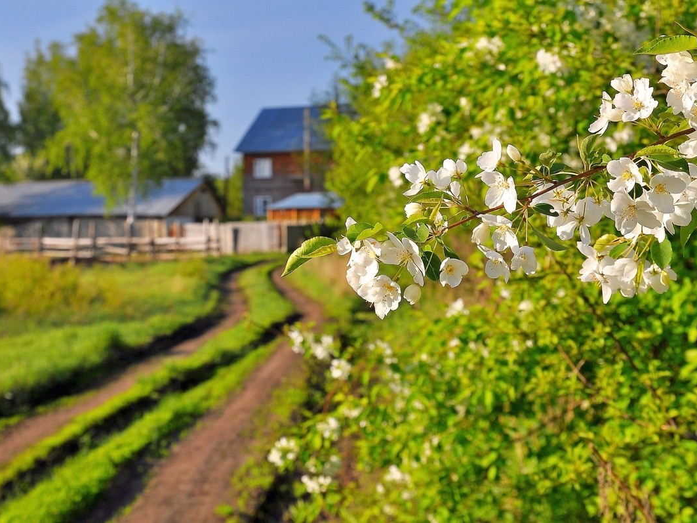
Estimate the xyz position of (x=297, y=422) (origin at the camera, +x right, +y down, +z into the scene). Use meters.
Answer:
(-0.60, 1.89, 6.99)

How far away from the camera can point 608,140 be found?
10.4 ft

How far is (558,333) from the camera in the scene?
8.88ft

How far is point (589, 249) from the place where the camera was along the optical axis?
3.83 feet

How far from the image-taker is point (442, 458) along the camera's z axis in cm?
329

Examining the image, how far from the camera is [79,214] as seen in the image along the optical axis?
96.2 feet

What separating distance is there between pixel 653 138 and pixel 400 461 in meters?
2.15

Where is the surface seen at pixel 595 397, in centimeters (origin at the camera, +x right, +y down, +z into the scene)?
(114, 63, 275)

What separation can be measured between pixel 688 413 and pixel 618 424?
0.29m

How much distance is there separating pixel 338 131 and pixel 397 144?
375 cm

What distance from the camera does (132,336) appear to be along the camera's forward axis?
10.7 metres

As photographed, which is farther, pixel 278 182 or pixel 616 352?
pixel 278 182

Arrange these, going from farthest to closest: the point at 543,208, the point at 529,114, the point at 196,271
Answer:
the point at 196,271 > the point at 529,114 > the point at 543,208

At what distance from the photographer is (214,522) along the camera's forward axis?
16.1ft

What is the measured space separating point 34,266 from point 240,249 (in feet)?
47.5

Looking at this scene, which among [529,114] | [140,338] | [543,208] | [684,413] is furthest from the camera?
[140,338]

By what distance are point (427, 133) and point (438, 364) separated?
53.1 inches

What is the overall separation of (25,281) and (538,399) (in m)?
12.2

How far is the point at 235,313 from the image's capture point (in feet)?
46.4

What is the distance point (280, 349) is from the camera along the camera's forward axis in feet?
34.6

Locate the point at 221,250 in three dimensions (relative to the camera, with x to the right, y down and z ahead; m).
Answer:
(-5.74, -0.50, 26.69)

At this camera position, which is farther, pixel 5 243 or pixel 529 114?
pixel 5 243

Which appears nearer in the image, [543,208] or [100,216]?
[543,208]
